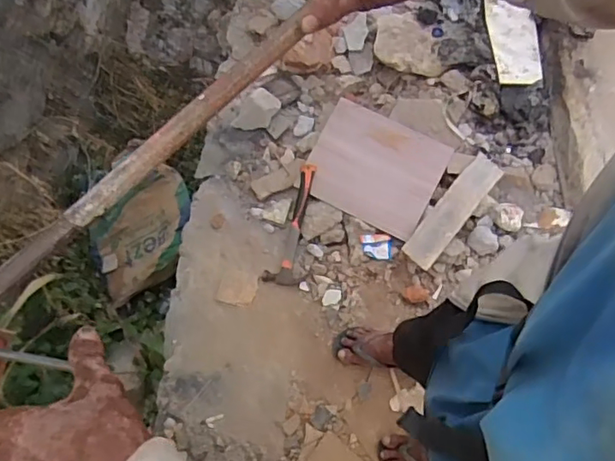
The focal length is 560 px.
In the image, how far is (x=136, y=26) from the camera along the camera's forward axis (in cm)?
229.7

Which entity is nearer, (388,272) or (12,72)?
(388,272)

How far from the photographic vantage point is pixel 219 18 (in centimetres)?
235.8

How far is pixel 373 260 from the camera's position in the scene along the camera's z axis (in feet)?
4.96

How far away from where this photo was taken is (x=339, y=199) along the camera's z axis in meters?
1.53

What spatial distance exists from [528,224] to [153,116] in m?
1.36

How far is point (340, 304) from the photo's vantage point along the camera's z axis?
1.48 m

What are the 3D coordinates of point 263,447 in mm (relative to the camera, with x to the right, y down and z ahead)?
(-106, 520, 1342)

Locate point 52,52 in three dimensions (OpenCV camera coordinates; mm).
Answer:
(-828, -578, 1821)

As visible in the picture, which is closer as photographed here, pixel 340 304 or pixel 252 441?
pixel 252 441

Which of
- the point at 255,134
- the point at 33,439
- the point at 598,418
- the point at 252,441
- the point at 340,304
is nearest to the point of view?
the point at 598,418

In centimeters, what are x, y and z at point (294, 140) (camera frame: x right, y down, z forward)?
(-3.9, -26.5, 164.1)

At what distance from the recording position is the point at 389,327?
1.46 m

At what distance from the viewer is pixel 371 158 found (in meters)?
1.54

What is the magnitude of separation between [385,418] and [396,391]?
7.1 centimetres

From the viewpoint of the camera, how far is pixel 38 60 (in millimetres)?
1764

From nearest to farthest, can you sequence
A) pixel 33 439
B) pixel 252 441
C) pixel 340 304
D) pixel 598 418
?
pixel 598 418 → pixel 33 439 → pixel 252 441 → pixel 340 304

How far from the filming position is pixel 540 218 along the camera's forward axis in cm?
150.6

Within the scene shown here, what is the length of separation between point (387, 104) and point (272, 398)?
882mm

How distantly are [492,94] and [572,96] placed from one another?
20.6 cm

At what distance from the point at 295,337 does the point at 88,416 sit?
112.1 cm

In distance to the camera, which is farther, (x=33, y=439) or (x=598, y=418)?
(x=33, y=439)

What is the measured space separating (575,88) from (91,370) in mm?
1479
